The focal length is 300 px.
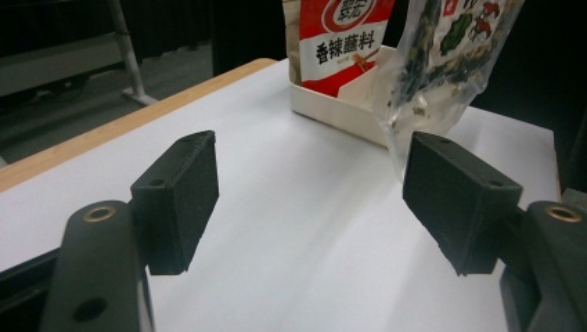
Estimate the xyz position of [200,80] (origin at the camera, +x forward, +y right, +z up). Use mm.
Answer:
(2076, -646, 593)

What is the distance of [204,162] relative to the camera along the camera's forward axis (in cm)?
9.5

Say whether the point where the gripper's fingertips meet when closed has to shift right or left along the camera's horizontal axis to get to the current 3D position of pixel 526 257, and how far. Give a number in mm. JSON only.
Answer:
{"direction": "right", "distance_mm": 45}

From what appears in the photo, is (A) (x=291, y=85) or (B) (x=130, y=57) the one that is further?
(B) (x=130, y=57)

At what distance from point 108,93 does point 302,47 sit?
1901 millimetres

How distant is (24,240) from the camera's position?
26.7 centimetres

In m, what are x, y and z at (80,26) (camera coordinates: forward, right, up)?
(1.717, -1.225, 0.805)

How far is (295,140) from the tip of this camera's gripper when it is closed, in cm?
30.9

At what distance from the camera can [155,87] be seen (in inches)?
77.14

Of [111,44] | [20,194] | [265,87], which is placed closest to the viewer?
[20,194]

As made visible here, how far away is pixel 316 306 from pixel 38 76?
1.74 metres

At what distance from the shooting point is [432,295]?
251 millimetres

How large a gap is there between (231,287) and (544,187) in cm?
38.9

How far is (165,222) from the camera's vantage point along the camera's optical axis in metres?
0.07

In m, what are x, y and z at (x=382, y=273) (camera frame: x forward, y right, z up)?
(0.264, 0.079, -0.094)

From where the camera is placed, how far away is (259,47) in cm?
144.2

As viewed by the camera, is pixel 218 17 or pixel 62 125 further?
pixel 62 125

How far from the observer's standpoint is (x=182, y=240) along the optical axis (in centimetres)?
7.8

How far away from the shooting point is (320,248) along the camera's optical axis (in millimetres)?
280

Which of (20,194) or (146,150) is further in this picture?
(146,150)

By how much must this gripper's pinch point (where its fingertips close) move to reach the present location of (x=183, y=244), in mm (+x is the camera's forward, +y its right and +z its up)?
(-29, -34, -25)

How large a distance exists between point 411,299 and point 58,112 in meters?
2.02

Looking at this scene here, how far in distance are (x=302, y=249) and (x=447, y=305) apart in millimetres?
128

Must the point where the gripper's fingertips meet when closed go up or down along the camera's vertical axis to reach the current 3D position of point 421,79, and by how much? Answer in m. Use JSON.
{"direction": "up", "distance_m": 0.061}

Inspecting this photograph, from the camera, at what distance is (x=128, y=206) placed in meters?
0.07

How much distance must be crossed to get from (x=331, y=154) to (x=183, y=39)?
8.232 feet

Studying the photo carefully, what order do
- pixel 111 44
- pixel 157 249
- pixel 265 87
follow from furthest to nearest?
pixel 111 44, pixel 265 87, pixel 157 249
